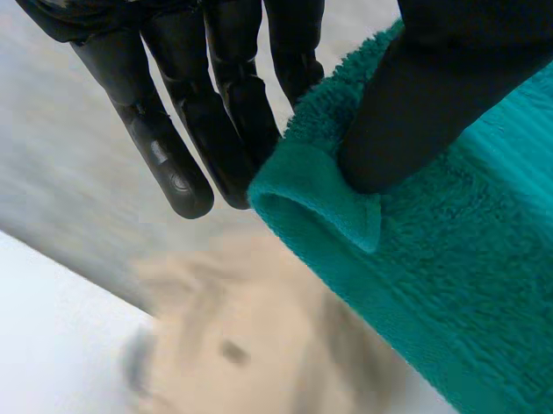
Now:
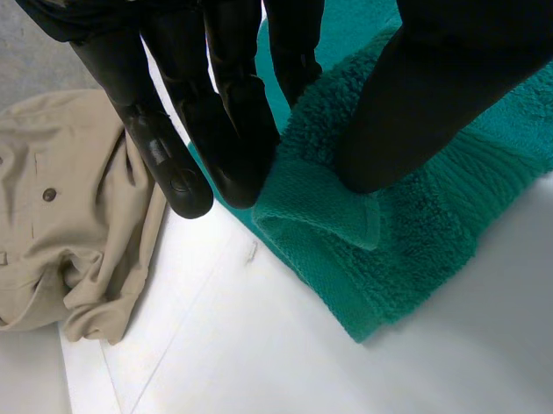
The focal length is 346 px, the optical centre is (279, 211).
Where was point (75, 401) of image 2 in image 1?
out of view
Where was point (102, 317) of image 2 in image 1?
out of view
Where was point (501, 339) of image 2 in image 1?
out of view
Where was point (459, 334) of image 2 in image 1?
out of view
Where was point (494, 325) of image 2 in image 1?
out of view
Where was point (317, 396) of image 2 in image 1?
out of view
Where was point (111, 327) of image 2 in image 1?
out of view
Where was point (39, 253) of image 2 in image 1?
out of view
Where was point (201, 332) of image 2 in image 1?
out of view
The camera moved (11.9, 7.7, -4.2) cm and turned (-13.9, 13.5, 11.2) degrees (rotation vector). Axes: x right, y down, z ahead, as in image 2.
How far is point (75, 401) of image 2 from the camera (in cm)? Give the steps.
In image 1: out of view, so can't triangulate
Depth by eye ≈ 34.1 cm
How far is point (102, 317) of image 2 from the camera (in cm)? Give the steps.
In image 1: out of view, so can't triangulate
Depth by eye ≈ 30.1 cm
